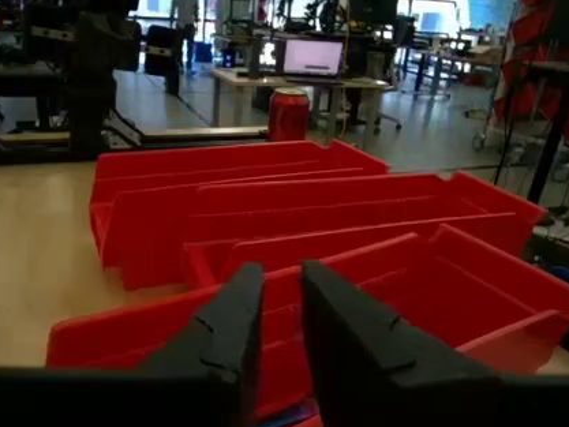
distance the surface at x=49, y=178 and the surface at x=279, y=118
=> 361 millimeters
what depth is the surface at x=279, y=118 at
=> 713 millimeters
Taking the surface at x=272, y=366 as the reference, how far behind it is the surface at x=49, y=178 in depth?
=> 327 millimeters
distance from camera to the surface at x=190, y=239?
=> 376 millimeters
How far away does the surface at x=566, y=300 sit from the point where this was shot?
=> 280 millimeters
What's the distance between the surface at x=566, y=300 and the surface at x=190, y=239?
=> 266 millimeters
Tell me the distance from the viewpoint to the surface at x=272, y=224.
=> 400 millimeters
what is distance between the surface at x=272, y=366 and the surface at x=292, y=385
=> 26 millimeters
